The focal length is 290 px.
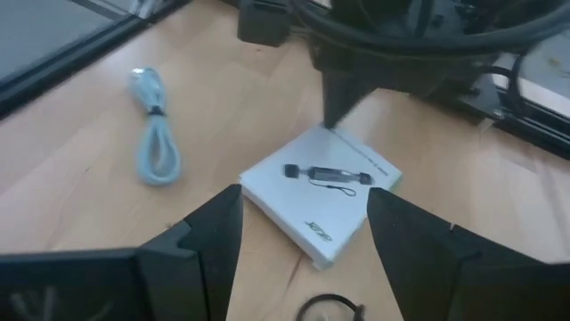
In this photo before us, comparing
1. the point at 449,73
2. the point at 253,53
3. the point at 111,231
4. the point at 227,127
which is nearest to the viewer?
the point at 449,73

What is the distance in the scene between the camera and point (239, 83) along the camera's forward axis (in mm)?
292

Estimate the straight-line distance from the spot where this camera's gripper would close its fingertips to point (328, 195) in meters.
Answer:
0.112

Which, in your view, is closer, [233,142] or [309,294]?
[309,294]

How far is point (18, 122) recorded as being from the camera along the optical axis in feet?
0.669

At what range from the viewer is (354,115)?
311mm

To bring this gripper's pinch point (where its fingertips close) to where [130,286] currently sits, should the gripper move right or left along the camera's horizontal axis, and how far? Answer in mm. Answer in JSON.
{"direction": "left", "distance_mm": 29}

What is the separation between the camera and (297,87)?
314 millimetres

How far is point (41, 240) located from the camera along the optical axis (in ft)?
0.537

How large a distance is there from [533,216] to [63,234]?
402 mm

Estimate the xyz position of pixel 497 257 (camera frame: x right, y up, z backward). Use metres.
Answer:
(0.047, -0.022, -0.063)

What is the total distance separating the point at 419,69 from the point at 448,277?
4.83 inches

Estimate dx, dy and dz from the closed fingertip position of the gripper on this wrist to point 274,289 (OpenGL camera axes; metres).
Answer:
(-0.017, -0.064, -0.073)

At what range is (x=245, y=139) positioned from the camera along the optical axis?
250 mm

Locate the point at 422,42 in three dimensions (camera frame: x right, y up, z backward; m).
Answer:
(0.066, 0.056, -0.137)

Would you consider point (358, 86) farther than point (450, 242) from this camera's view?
Yes

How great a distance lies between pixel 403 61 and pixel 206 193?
0.502 ft

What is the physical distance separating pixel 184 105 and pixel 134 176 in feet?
0.268

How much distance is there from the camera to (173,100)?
0.255 meters

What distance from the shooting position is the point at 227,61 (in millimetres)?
310

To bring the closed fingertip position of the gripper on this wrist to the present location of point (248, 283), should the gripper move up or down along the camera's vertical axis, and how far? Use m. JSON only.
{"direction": "down", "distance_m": 0.059}

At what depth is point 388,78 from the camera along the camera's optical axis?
168mm

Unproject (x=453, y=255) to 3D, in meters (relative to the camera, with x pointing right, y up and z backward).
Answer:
(0.037, -0.021, -0.063)

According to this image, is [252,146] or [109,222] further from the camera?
[252,146]

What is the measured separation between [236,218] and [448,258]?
0.056 meters

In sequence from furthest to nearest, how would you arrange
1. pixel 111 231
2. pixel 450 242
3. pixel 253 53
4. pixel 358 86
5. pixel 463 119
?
pixel 463 119 > pixel 253 53 > pixel 358 86 > pixel 111 231 > pixel 450 242

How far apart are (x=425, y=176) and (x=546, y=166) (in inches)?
7.76
